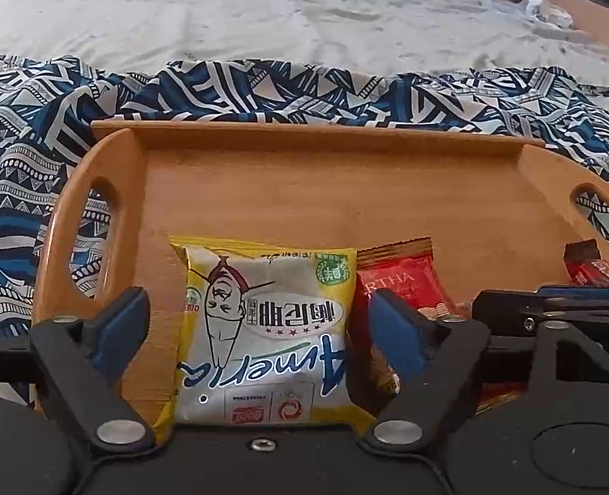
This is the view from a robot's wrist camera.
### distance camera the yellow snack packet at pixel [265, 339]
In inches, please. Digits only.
6.2

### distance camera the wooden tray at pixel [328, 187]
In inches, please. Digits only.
11.9

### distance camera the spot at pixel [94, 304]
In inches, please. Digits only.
7.0

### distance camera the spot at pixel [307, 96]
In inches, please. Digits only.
16.4

